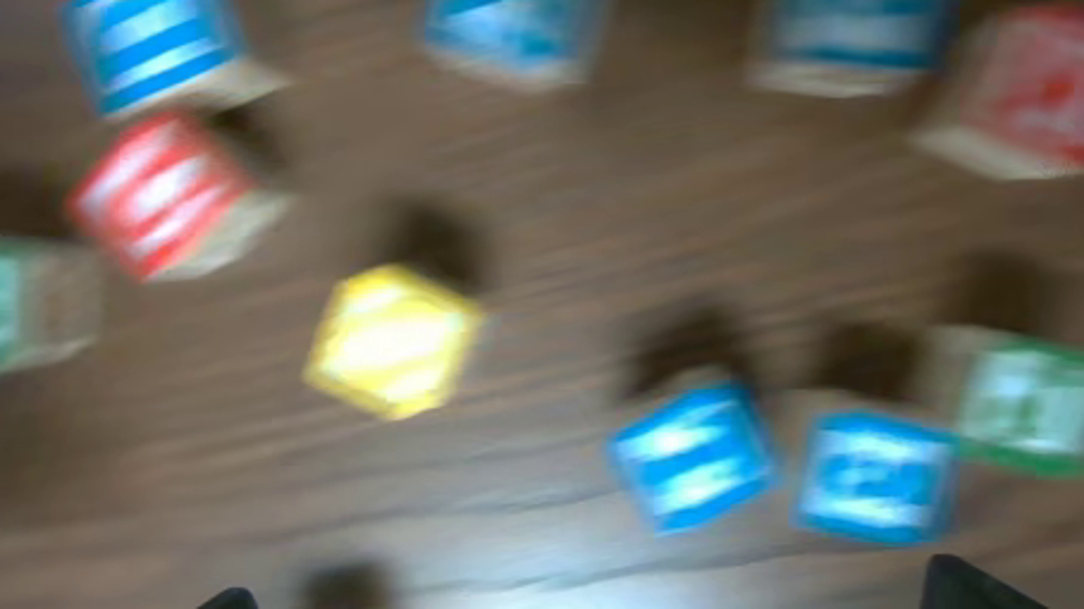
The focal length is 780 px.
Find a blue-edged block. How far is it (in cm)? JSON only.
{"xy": [691, 454], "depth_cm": 19.4}
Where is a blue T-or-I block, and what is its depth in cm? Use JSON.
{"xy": [877, 457], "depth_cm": 19.0}
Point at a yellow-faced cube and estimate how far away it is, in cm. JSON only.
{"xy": [399, 323], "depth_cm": 19.6}
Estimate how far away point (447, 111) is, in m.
0.217
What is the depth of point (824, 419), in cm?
19.2
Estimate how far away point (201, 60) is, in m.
0.191
